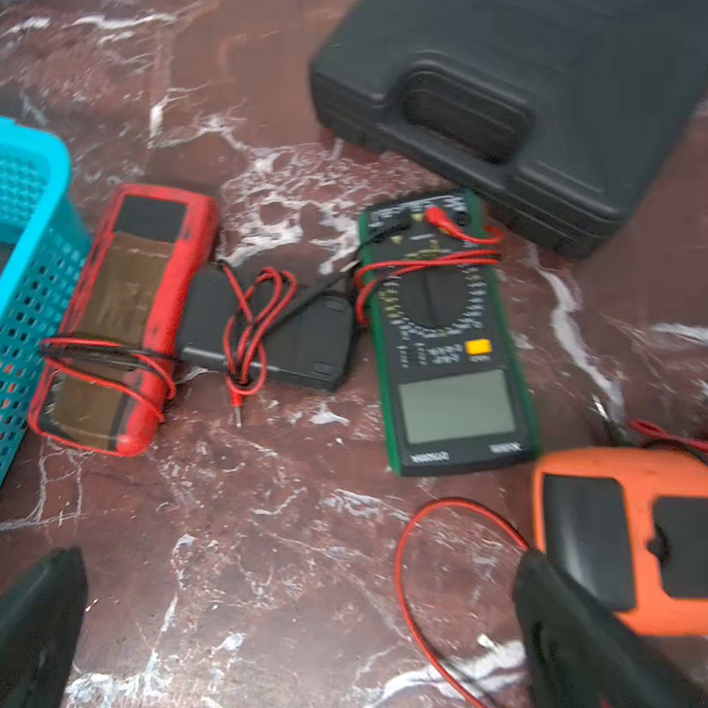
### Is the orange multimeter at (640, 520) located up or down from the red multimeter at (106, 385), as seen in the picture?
down

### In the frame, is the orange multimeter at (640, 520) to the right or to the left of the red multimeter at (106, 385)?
right

